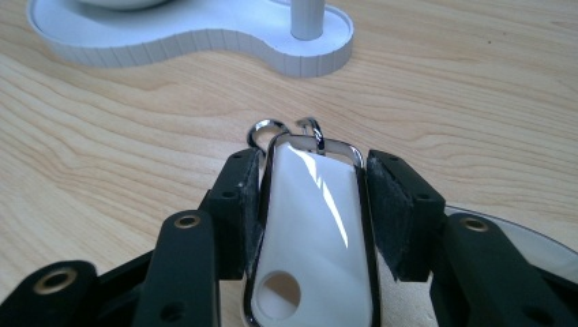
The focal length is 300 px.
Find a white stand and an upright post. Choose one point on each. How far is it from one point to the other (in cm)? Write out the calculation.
White stand: pixel (205, 37), depth ≈ 19.5 cm
Upright post: pixel (307, 17), depth ≈ 17.0 cm
Difference across the image ≈ 6.6 cm
Depth difference = 19.5 − 17.0 = 2.5 cm
Distance = √(difference across the image² + depth difference²) = √(6.6² + 2.5²) = 7.1 cm
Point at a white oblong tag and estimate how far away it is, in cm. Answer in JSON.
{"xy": [310, 225], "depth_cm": 8.1}
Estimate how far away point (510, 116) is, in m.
0.159
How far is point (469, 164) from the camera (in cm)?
14.3
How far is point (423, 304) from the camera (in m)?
0.111
